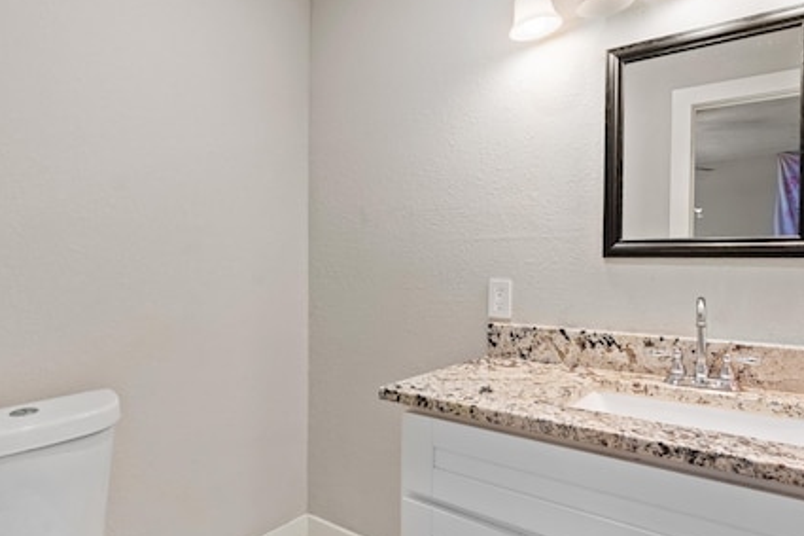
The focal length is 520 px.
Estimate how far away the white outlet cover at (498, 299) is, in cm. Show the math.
Endpoints: (500, 277), (499, 320)
Physical size ~ 13.3 cm
Size in the image = sqrt((500 - 499)**2 + (320 - 277)**2) = 43 px
Distance = focal length * physical size / size in the image = 520 * 13.3 / 43 = 160.8 cm
